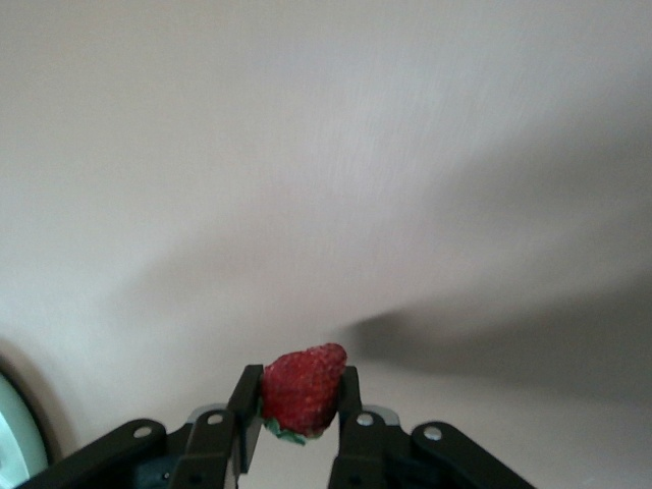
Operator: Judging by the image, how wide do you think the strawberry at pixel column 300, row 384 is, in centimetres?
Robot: The strawberry at pixel column 300, row 384: about 2.8 centimetres.
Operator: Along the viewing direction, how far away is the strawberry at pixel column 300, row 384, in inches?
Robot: That's 5.3 inches.
